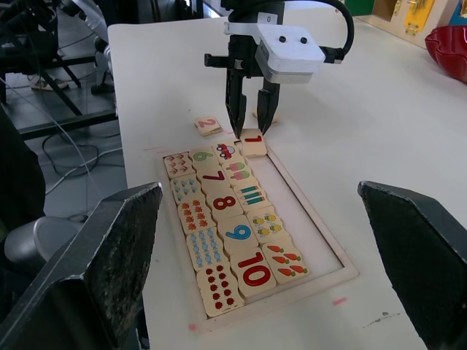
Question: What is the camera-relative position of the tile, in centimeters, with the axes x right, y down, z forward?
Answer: (1.4, 7.2, 22.6)

